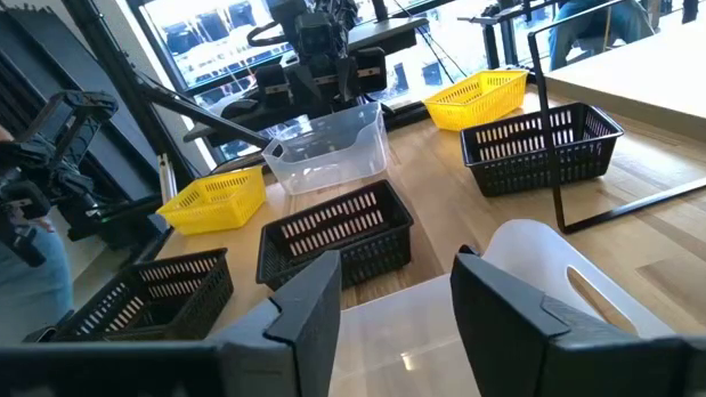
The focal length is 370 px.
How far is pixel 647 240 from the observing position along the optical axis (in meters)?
0.30

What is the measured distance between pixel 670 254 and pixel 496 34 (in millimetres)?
2862

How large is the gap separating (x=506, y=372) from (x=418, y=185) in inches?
17.74

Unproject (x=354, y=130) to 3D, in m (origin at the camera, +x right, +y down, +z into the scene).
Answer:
(0.003, -0.124, 0.683)

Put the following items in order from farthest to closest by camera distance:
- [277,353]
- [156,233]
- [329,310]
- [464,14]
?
[156,233] → [464,14] → [329,310] → [277,353]

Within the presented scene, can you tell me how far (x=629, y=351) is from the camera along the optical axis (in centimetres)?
4.3

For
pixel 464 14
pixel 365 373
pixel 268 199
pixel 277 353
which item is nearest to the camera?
pixel 277 353

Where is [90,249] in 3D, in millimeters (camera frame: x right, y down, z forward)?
(-2277, 441, 3240)

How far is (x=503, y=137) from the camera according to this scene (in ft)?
1.61

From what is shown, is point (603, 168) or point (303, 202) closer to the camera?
point (603, 168)

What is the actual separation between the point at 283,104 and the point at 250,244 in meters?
0.21

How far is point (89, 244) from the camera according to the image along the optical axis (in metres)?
3.25

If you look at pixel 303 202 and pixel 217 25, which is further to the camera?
pixel 217 25

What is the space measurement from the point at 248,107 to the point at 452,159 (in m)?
0.76

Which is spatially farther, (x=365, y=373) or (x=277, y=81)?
(x=277, y=81)

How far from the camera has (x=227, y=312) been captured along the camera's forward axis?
0.40 meters

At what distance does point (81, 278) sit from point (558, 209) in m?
3.58

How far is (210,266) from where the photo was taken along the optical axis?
1.404 ft

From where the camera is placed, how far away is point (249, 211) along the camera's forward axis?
1.968 ft

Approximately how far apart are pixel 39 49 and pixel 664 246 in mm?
3006

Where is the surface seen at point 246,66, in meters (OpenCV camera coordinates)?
(-0.940, -1.170, 3.315)

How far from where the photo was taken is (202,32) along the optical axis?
124.22 inches

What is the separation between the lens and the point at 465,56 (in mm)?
3245
